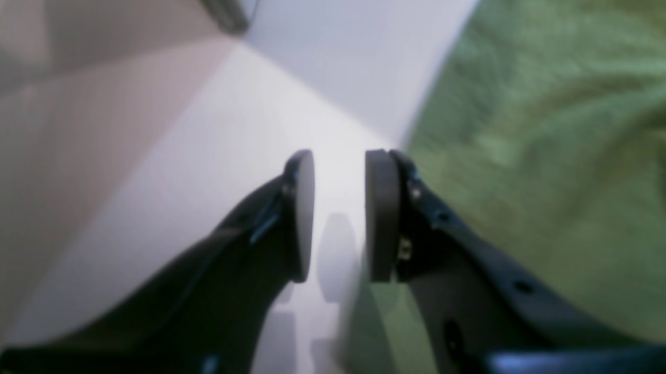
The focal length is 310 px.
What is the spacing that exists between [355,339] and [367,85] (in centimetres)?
14.5

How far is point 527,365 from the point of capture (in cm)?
3.8

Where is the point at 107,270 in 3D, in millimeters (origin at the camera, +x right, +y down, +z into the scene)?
(-143, 53, 203)

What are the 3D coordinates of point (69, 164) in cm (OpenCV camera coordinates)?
(-19.5, -1.7, 23.8)

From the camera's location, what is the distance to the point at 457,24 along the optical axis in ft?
0.621

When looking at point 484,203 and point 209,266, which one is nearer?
point 209,266

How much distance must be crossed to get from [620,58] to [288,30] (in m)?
0.202

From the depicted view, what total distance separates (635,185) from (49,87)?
409 mm

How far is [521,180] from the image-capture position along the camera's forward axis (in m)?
0.156

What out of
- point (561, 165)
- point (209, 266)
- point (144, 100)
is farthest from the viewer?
point (144, 100)

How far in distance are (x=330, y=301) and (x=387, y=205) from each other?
0.304 feet

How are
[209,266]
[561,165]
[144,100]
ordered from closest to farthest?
[209,266] < [561,165] < [144,100]

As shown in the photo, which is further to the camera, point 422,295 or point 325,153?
point 325,153

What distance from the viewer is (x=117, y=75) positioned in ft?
0.819

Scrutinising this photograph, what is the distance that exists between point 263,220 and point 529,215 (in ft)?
0.441

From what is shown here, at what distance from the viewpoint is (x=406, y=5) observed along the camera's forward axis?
7.99 inches

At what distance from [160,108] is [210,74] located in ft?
0.143

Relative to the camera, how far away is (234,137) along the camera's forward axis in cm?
20.8

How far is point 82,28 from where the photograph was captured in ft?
0.902

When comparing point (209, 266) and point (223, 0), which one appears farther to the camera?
point (223, 0)

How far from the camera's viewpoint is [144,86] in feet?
0.787

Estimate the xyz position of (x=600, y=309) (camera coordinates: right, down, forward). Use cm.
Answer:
(12.1, 5.5, 13.4)

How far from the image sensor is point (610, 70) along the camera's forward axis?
0.521 feet
